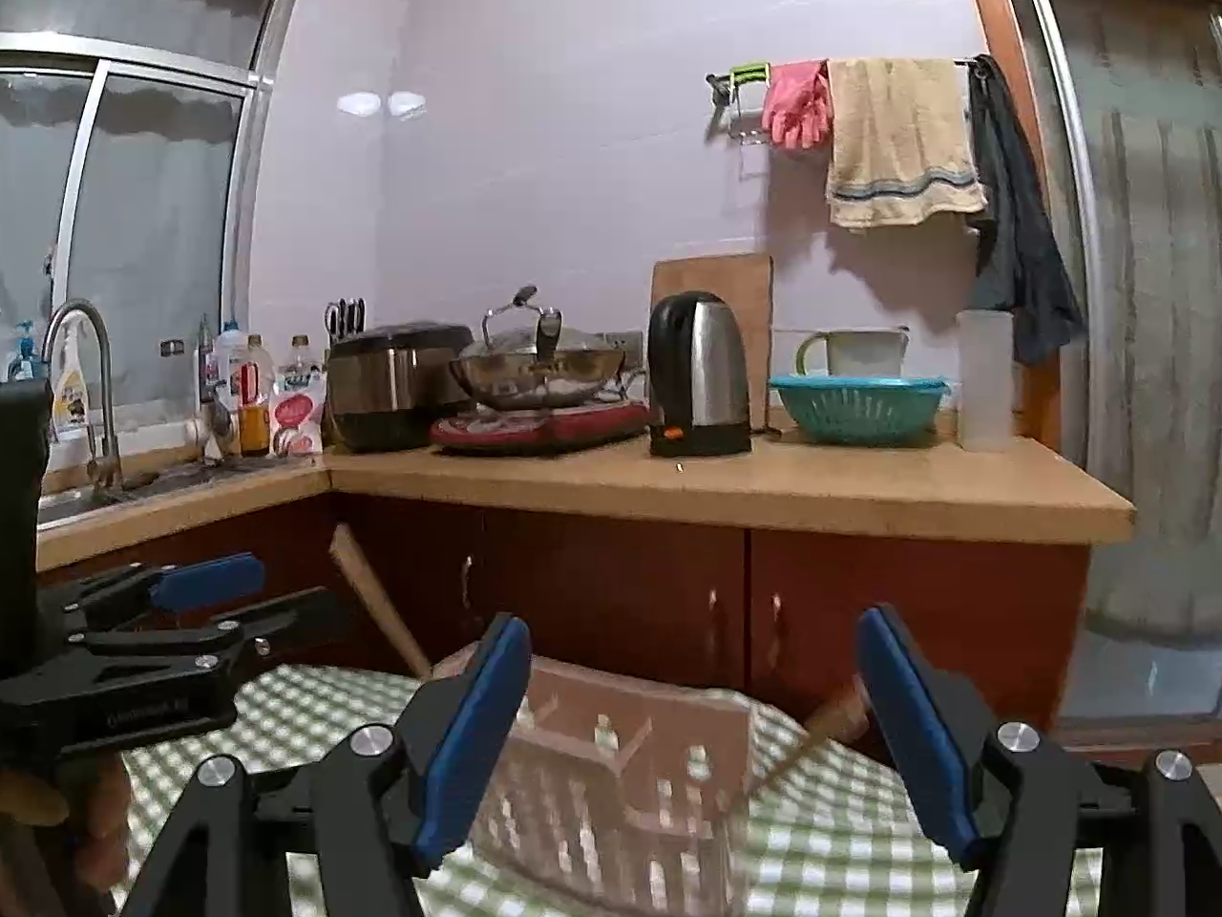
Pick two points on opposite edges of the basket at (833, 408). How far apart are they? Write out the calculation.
Real size ≈ 23.6 cm
Edges: (785, 409), (935, 411)
Size in pixels = sqrt((935 - 785)^2 + (411 - 409)^2) = 150 px
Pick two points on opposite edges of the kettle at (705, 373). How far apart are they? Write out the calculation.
Real size ≈ 13.9 cm
Edges: (648, 376), (745, 371)
Size in pixels = sqrt((745 - 648)^2 + (376 - 371)^2) = 97 px
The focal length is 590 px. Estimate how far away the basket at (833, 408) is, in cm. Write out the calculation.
Depth = focal length * real size / size in pixels = 590 * 23.6 / 150 = 92.8 cm
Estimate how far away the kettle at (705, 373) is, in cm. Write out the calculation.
Depth = focal length * real size / size in pixels = 590 * 13.9 / 97 = 84.5 cm
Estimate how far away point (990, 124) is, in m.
0.84
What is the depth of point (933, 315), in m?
1.03
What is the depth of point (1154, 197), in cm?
98.7
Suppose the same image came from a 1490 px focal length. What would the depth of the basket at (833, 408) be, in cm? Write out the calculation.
Depth = focal length * real size / size in pixels = 1490 * 23.6 / 150 = 234.4 cm
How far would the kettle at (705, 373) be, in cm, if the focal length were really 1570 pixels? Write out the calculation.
Depth = focal length * real size / size in pixels = 1570 * 13.9 / 97 = 225.0 cm
